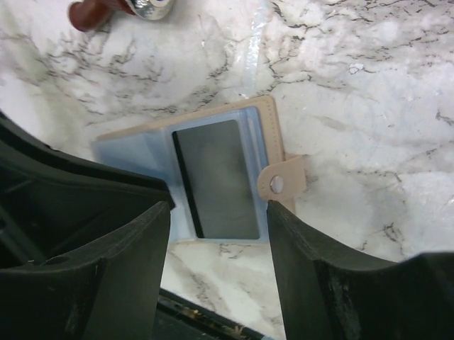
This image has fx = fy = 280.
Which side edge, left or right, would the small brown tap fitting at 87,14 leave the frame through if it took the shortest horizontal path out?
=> left
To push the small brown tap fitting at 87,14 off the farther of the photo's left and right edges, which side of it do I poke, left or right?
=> left
